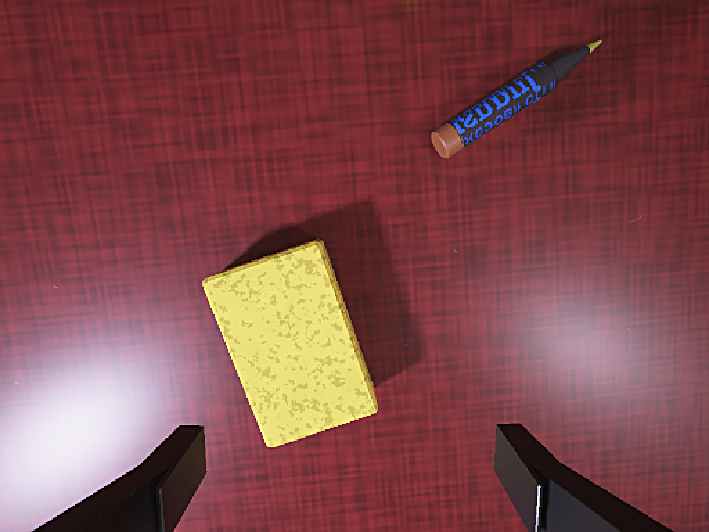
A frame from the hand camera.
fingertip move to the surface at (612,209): 16.9 cm right, 7.1 cm up and 14.1 cm forward
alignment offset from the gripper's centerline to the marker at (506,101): 8.8 cm right and 13.1 cm up
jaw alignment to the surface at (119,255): 14.3 cm left and 4.2 cm up
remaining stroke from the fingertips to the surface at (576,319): 14.0 cm
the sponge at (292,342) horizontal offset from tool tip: 3.3 cm left
